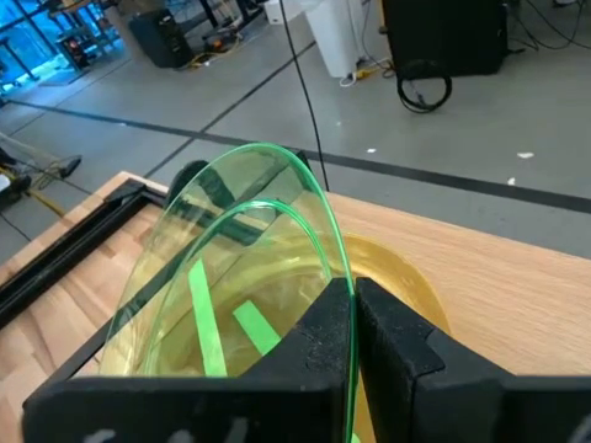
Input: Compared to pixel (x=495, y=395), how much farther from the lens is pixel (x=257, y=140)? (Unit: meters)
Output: 2.63 metres
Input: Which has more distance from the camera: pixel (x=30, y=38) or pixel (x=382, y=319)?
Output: pixel (x=30, y=38)
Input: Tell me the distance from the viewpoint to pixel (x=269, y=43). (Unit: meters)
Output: 4.10 metres
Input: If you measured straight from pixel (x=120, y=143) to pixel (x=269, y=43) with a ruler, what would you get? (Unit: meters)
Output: 1.78 metres
